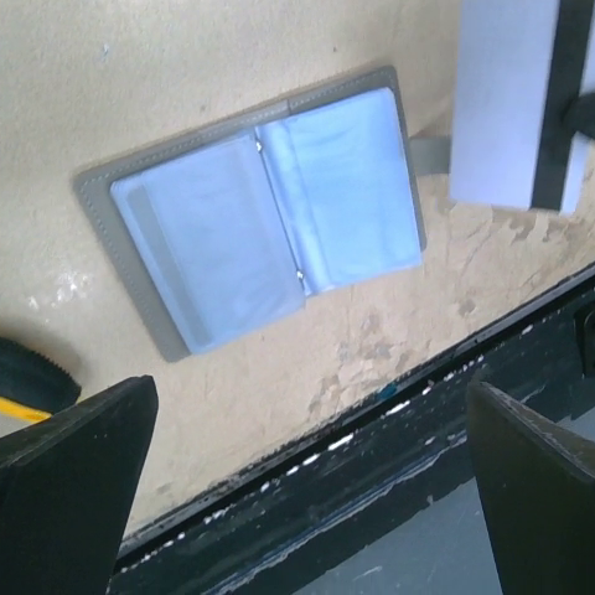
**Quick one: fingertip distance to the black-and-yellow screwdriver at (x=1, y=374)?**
5.9 inches.

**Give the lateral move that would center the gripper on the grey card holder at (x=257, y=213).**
Left 1.2 inches.

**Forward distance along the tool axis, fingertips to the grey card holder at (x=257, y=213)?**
4.8 inches.

